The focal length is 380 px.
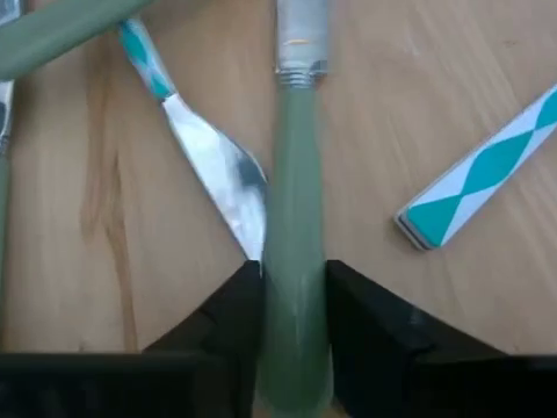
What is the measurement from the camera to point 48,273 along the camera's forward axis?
3.98 inches

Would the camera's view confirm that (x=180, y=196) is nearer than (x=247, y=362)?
No

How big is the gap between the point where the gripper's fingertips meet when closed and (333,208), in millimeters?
24

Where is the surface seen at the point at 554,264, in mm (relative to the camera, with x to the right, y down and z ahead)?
(82, 16, 116)

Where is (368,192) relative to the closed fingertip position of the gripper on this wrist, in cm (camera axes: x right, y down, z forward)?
(2.4, -2.4, 0.8)

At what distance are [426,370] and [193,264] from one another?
0.226ft

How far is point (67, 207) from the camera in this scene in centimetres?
10.7

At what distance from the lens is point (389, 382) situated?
0.216ft

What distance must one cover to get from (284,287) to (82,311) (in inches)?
2.19

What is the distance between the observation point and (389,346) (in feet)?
0.214

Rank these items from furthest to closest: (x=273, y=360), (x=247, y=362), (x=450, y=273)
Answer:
(x=450, y=273)
(x=273, y=360)
(x=247, y=362)

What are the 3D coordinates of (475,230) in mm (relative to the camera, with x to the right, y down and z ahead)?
(59, 7, 117)

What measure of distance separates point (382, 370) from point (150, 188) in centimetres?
8.0

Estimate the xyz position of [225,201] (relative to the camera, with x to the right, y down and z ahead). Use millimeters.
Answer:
(-16, -2, 109)

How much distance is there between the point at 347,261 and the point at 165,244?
0.053m

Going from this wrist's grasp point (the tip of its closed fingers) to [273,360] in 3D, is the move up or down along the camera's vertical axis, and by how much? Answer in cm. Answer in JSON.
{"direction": "down", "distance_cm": 1.8}

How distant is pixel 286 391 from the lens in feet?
0.295

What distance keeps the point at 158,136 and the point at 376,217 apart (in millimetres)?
72

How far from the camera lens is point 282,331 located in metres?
0.093

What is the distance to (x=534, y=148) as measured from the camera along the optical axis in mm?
118

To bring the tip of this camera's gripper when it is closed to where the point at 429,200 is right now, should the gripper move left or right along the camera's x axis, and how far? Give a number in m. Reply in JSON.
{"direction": "right", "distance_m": 0.038}

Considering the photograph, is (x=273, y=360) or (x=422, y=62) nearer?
(x=273, y=360)

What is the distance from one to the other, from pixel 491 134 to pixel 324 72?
0.192ft

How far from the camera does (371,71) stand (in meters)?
0.131

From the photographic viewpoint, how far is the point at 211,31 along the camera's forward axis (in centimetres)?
13.0

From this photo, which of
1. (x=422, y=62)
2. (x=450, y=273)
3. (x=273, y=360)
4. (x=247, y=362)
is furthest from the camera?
(x=422, y=62)

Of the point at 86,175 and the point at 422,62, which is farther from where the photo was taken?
the point at 422,62
